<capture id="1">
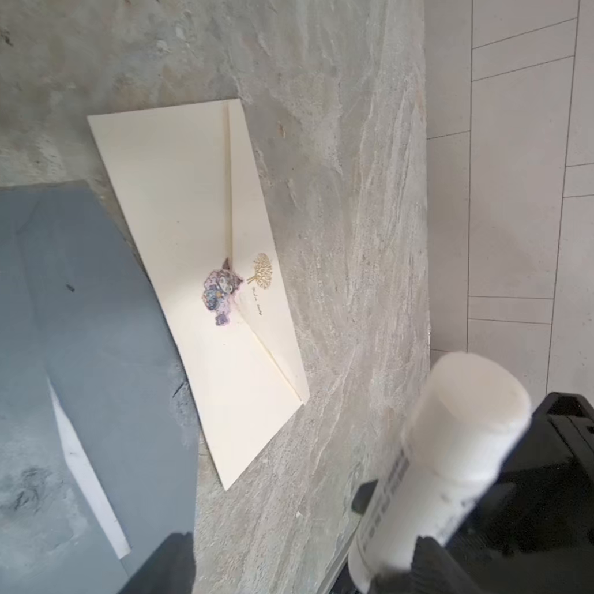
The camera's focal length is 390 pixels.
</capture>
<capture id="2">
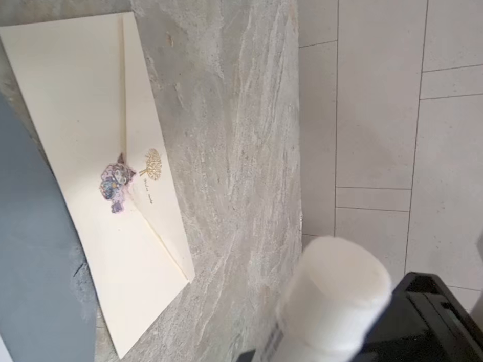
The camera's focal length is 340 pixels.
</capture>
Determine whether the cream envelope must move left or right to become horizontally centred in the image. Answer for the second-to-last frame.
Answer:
right
